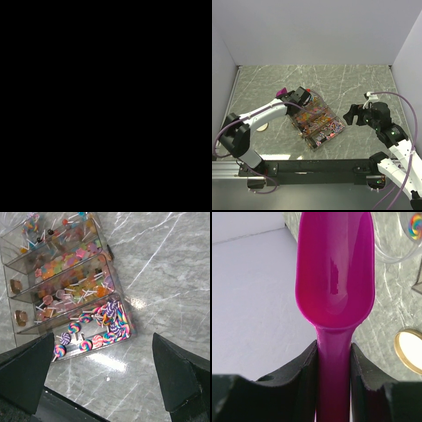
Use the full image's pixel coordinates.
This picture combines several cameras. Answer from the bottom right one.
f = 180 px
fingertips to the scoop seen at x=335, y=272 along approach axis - 0.021 m
